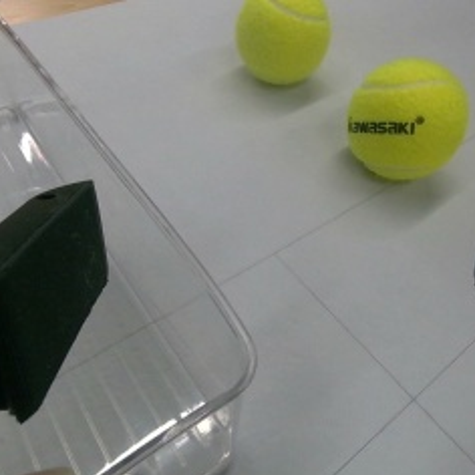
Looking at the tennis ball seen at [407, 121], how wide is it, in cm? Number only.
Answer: 6.1
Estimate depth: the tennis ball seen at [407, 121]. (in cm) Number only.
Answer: 22.0
